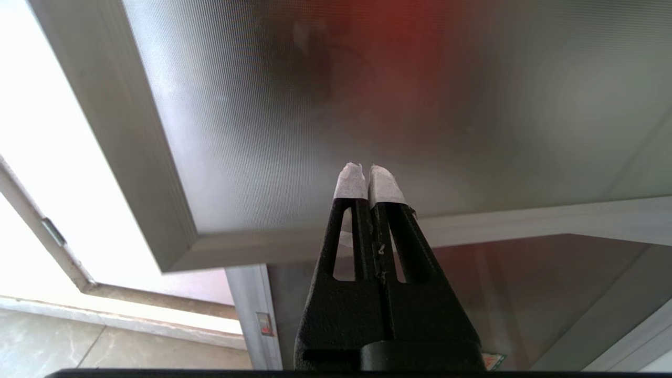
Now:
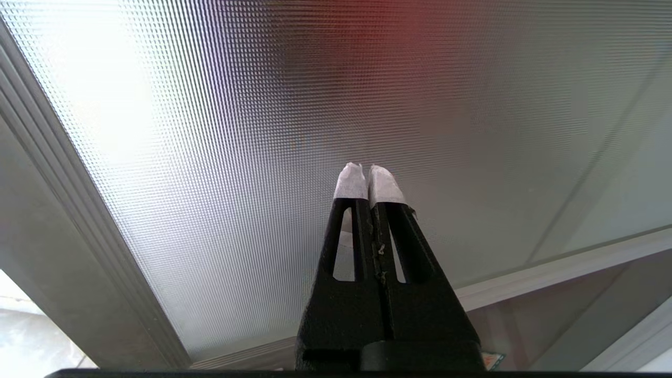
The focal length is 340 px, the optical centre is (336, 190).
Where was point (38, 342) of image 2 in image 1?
[38, 341]
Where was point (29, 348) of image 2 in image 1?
[29, 348]
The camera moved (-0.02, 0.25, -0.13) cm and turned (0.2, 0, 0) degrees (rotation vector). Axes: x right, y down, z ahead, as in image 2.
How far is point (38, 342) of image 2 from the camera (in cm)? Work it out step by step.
Match in image 1: (38, 341)
Lens distortion: small
Without the rotation = (38, 341) rotated by (-0.2, 0, 0) degrees = (38, 342)
Shift in x = 38 − 38 = 0 px, too small to triangulate
Depth by eye ≈ 112.1 cm
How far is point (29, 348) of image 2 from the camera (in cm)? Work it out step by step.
Match in image 1: (29, 348)
Lens distortion: small
Without the rotation = (29, 348) rotated by (-0.2, 0, 0) degrees = (28, 349)
Shift in x = 28 − 29 = -1 px, too small to triangulate
Depth by eye ≈ 110.6 cm
